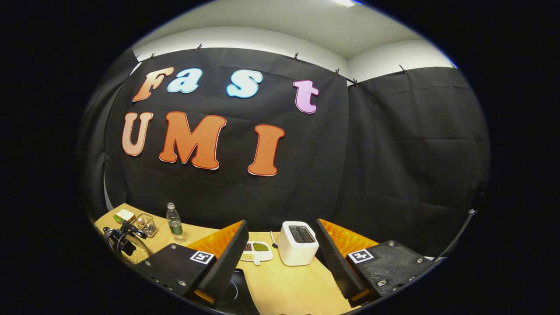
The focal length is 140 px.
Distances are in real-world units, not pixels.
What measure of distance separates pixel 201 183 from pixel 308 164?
20.41 inches

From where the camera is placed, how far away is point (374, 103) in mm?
627

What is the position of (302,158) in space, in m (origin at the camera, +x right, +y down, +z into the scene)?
(0.103, -0.013, 0.670)

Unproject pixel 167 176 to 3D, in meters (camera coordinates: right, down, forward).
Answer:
(-0.525, 0.082, 0.483)

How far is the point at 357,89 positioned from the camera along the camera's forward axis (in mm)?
728

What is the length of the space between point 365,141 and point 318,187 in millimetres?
395

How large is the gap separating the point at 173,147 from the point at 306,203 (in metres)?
0.725

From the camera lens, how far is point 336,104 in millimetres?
723

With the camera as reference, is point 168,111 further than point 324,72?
No

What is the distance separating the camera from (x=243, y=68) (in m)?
0.555

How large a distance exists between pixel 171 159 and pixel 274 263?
0.665 meters

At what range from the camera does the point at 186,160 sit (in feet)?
1.661

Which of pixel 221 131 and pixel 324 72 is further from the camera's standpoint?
pixel 324 72

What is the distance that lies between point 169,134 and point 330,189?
88.8 cm

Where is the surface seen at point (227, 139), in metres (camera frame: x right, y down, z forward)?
(-0.225, -0.101, 0.554)

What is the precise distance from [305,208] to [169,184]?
0.709 m

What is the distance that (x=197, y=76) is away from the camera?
49.3 cm

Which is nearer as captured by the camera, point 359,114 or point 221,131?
point 221,131

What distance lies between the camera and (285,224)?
50.6cm

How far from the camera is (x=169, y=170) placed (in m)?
0.484

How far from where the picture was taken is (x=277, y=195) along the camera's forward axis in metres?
0.651
